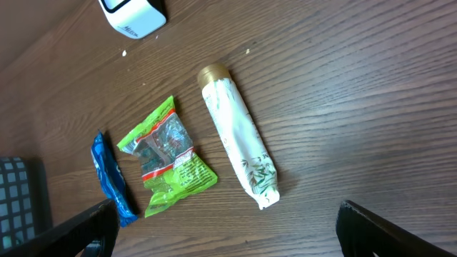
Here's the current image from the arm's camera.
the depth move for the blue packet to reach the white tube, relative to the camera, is closer
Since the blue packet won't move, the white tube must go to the left in the image to meet it.
